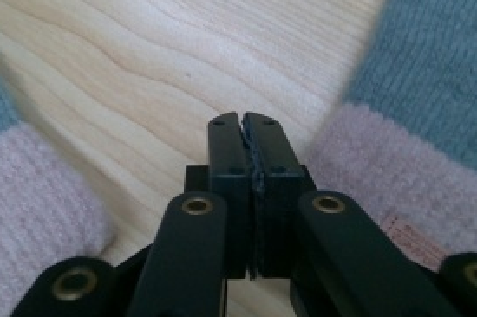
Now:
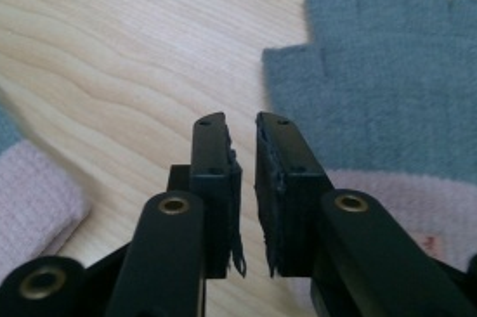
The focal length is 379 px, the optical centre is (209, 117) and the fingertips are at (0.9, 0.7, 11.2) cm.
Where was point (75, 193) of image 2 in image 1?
[94, 210]
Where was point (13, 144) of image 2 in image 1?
[5, 128]
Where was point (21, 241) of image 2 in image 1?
[7, 282]
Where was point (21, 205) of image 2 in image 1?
[11, 224]
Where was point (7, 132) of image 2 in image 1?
out of view
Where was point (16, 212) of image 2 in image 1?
[2, 234]
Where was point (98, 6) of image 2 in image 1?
out of view
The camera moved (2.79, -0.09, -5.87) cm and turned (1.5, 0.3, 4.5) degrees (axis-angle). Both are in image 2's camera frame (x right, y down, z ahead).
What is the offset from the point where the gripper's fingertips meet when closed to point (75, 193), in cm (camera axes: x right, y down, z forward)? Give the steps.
Same point in image 1: (94, 210)
Lens distortion: small
Corrected for the turn = (94, 210) rotated by (-1.5, -0.3, -4.5) degrees = (99, 230)
Parallax in y = 230 − 193 = 37 px
Pixels from centre = 230 − 117 = 113 px
Depth = (focal length × move down − pixels from centre × move ahead) ÷ parallax = (379 × (-0.09) − 113 × (-5.87)) ÷ 37 = (-34.11 − (-663.31)) ÷ 37 = 629.2 ÷ 37 = 17.0 cm
Right of the camera = (x − centre x) × depth ÷ focal length = (75 − 209) × 17.0 ÷ 379 = -6.0 cm
Down from the camera = (y − centre y) × depth ÷ focal length = (193 − 117) × 17.0 ÷ 379 = 3.4 cm
Offset = (right, down, depth) − fingertips = (-6.0, 3.4, 17.0) − (0.9, 0.7, 11.2) = (-6.9, 2.7, 5.8) cm
If I closed now, would that point be between the fingertips? no
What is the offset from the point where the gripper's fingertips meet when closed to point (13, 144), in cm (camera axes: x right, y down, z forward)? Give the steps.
Same point in image 1: (5, 128)
Lens distortion: small
Corrected for the turn = (5, 128) rotated by (-1.5, -0.3, -4.5) degrees = (4, 154)
Parallax in y = 154 − 144 = 10 px
Pixels from centre = 154 − 117 = 37 px
Depth = (focal length × move down − pixels from centre × move ahead) ÷ parallax = (379 × (-0.09) − 37 × (-5.87)) ÷ 10 = (-34.11 − (-217.19)) ÷ 10 = 183.08 ÷ 10 = 18.3 cm
Right of the camera = (x − centre x) × depth ÷ focal length = (13 − 209) × 18.3 ÷ 379 = -9.5 cm
Down from the camera = (y − centre y) × depth ÷ focal length = (144 − 117) × 18.3 ÷ 379 = 1.3 cm
Offset = (right, down, depth) − fingertips = (-9.5, 1.3, 18.3) − (0.9, 0.7, 11.2) = (-10.4, 0.6, 7.1) cm
If I closed now, would that point be between the fingertips? no
